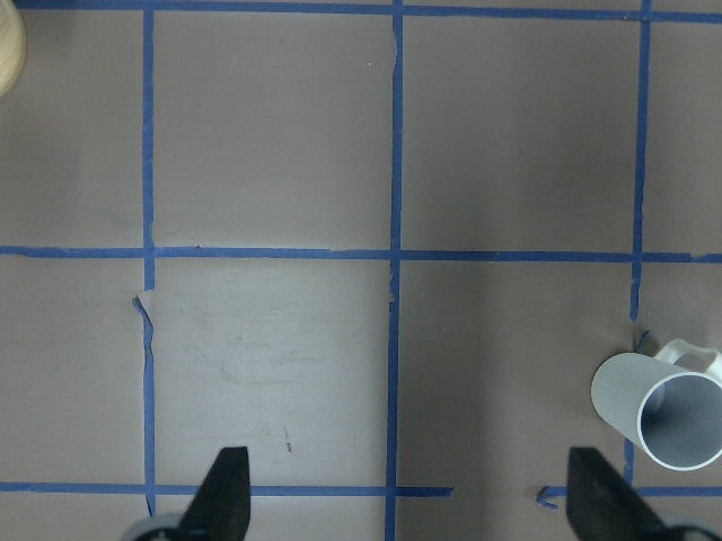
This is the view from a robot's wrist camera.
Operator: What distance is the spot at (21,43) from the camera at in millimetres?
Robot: 487 millimeters
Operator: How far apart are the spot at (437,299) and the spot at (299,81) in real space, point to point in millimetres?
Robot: 250 millimeters
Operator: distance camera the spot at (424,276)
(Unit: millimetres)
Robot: 514 millimeters
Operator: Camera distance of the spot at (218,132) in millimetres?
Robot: 504 millimeters
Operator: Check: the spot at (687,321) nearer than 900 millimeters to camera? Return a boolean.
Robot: True
